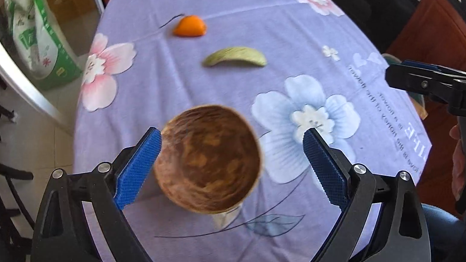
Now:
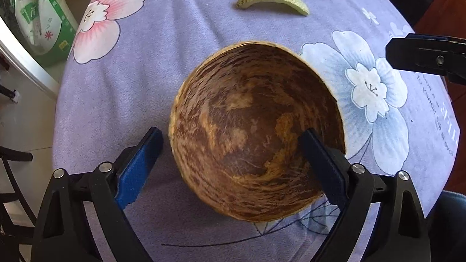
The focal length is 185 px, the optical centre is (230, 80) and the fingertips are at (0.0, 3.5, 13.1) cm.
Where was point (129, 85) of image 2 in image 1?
[128, 130]
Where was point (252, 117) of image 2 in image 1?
[208, 153]
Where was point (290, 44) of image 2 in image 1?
[245, 96]
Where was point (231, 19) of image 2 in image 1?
[200, 77]
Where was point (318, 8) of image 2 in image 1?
[275, 57]
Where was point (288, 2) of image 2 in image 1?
[246, 59]
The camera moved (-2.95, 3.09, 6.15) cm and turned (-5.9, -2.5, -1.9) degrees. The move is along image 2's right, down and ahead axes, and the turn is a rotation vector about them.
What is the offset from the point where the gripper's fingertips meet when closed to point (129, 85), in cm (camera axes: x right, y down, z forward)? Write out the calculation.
Match in image 1: (128, 130)
Lens distortion: too large to triangulate
Depth: about 13.3 cm
Right of the camera: about -8.1 cm
Down from the camera: about 0.4 cm
Offset = (right, down, depth) - fingertips = (-8.1, 0.4, 13.3) - (0.0, 3.5, 13.1) = (-8.1, -3.1, 0.2) cm
Would the fingertips close on that exact spot? no
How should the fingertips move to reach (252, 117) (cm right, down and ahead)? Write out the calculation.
Match in image 1: (208, 153)
Lens distortion: too large to triangulate
Depth: about 12.2 cm
Right of the camera = (x - centre x) * depth / focal length = (252 - 230) * 12.2 / 185 = 1.5 cm
Down from the camera = (y - centre y) * depth / focal length = (117 - 80) * 12.2 / 185 = 2.4 cm
Offset = (right, down, depth) - fingertips = (1.5, 2.4, 12.2) - (0.0, 3.5, 13.1) = (1.5, -1.1, -0.9) cm
Would the fingertips close on that exact spot? maybe
